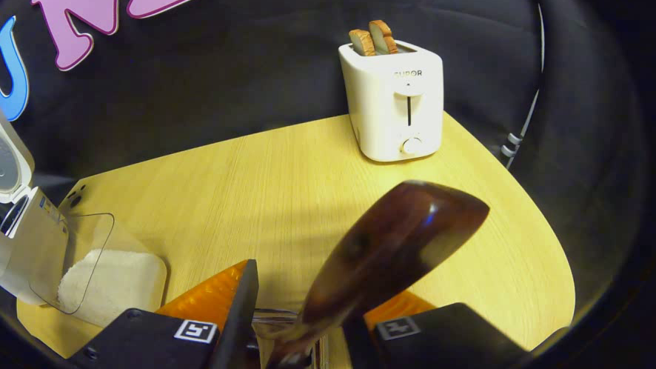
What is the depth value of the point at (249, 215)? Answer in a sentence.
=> The camera is 31.6 centimeters from the point at (249, 215).
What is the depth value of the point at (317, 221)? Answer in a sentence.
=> The camera is 29.3 centimeters from the point at (317, 221).
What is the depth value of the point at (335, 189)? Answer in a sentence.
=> The camera is 33.0 centimeters from the point at (335, 189).
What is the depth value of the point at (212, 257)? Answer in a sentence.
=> The camera is 26.5 centimeters from the point at (212, 257).
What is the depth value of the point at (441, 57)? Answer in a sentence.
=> The camera is 36.8 centimeters from the point at (441, 57).
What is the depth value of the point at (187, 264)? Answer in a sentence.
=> The camera is 25.8 centimeters from the point at (187, 264).
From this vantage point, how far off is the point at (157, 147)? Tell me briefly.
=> 45.3 centimeters or so.
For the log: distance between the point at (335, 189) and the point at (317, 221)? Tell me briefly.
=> roughly 6.3 centimeters
